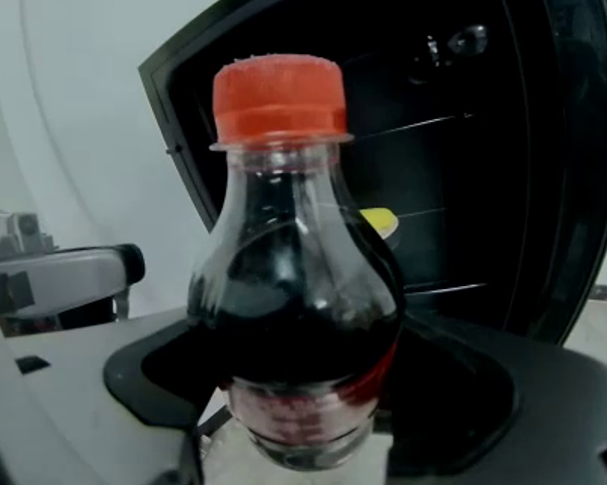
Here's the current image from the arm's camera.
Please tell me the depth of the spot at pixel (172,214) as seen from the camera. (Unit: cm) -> 58.7 centimetres
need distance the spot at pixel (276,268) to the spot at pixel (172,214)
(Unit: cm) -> 62.6 centimetres
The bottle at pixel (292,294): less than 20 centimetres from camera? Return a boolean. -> true
